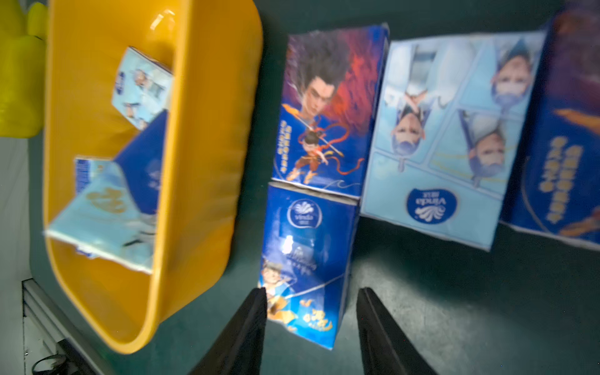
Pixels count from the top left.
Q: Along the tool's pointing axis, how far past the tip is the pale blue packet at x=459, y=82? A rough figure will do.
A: 3 cm.
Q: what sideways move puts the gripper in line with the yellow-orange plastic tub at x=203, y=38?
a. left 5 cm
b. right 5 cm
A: a
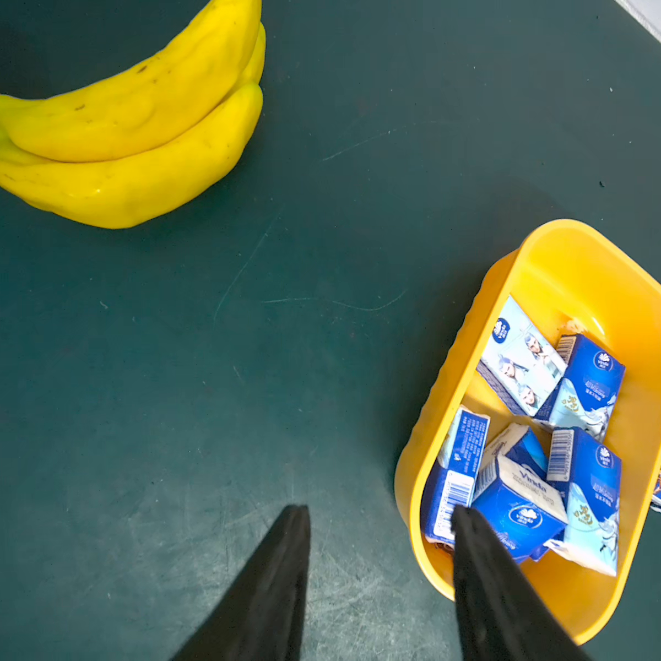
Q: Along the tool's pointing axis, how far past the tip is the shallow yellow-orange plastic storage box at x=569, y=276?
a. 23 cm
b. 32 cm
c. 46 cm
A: a
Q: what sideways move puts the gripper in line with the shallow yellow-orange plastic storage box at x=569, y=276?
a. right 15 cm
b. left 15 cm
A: a
